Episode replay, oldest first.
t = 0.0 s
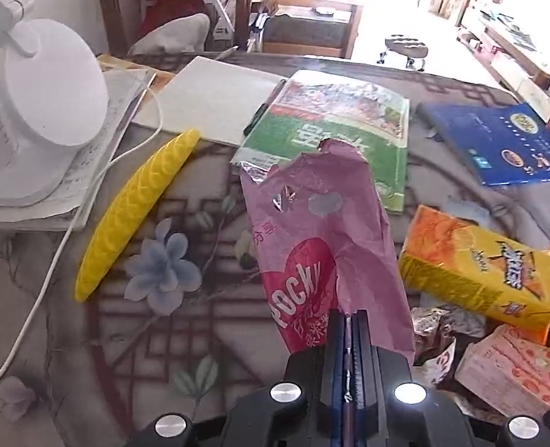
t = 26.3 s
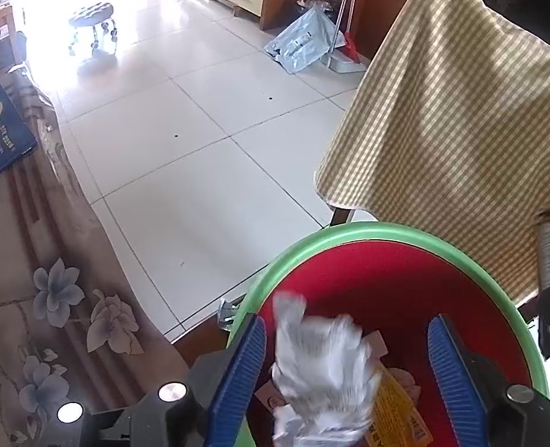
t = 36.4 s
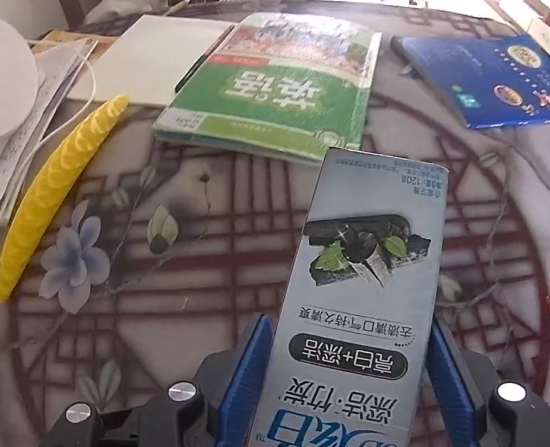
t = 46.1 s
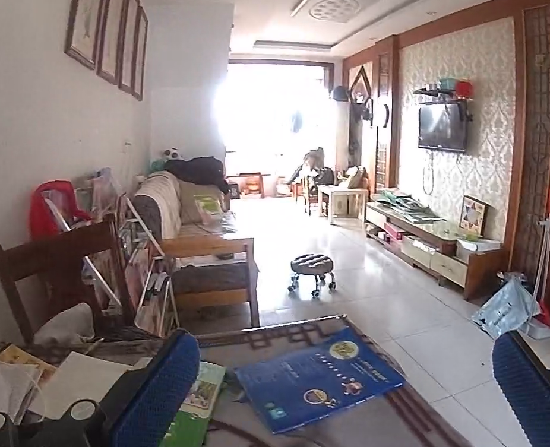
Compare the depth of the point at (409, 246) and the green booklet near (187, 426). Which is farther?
Of the two, the point at (409, 246) and the green booklet near (187, 426), the farther is the point at (409, 246).

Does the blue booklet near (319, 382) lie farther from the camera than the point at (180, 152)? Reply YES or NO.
NO

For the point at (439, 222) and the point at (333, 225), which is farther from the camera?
Comparing the point at (333, 225) and the point at (439, 222), the more distant object is the point at (333, 225).

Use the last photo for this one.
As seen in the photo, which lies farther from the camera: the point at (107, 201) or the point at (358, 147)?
Comparing how far the point at (107, 201) and the point at (358, 147) are from the camera, the farther is the point at (358, 147).

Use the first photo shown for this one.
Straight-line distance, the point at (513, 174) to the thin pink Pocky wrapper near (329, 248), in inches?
As the crow flies, the point at (513, 174) to the thin pink Pocky wrapper near (329, 248) is 16.8 in.

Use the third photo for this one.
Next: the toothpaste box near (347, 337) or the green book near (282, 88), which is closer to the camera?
Between the toothpaste box near (347, 337) and the green book near (282, 88), the one closer to the camera is the toothpaste box.

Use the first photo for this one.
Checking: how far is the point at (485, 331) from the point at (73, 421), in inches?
A straight line from the point at (485, 331) to the point at (73, 421) would be 12.5 in long.

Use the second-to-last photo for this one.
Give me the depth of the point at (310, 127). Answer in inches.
Relative to the camera, the point at (310, 127) sits at a depth of 12.1 in.

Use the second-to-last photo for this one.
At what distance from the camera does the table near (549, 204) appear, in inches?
Looking through the camera, the table near (549, 204) is about 10.6 in away.

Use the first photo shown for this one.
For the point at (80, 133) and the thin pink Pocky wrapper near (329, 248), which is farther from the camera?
Of the point at (80, 133) and the thin pink Pocky wrapper near (329, 248), the more distant from the viewpoint is the point at (80, 133).

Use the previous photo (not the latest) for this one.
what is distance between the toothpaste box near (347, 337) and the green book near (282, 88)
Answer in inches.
The green book near (282, 88) lies at a distance from the toothpaste box near (347, 337) of about 11.2 in.

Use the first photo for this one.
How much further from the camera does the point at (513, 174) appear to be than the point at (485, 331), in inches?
The point at (513, 174) is farther from the camera than the point at (485, 331) by 7.2 in.

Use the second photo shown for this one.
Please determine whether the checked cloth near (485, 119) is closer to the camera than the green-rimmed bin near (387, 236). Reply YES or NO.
NO

